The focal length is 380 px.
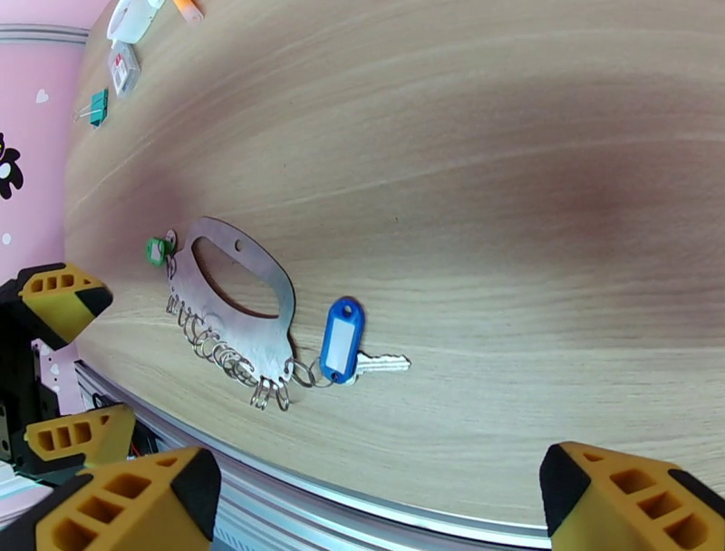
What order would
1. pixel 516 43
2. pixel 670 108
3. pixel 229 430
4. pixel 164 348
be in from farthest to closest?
pixel 164 348 > pixel 229 430 > pixel 516 43 > pixel 670 108

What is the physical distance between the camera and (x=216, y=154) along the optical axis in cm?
24.4

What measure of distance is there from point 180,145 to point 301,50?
0.140 m

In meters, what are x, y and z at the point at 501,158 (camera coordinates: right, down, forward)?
(0.054, -0.055, 0.152)

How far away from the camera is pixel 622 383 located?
13.5 centimetres

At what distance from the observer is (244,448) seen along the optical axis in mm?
274

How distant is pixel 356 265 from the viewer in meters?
0.196

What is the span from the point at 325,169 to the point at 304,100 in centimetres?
4.8

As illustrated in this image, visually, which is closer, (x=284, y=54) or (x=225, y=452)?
(x=284, y=54)

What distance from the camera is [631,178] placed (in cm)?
12.4

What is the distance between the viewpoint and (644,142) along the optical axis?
11.8 cm

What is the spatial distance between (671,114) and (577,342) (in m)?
0.110

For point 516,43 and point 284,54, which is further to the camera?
point 284,54

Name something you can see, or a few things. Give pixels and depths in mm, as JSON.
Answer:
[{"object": "green tag", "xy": [159, 249], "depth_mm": 294}, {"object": "metal rail", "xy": [362, 498], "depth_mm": 220}, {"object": "blue tag", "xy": [343, 340], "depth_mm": 201}]

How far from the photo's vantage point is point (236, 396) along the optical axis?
264 mm

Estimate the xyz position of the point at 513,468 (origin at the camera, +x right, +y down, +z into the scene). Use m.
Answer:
(0.069, 0.092, 0.165)

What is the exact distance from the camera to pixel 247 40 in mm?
219
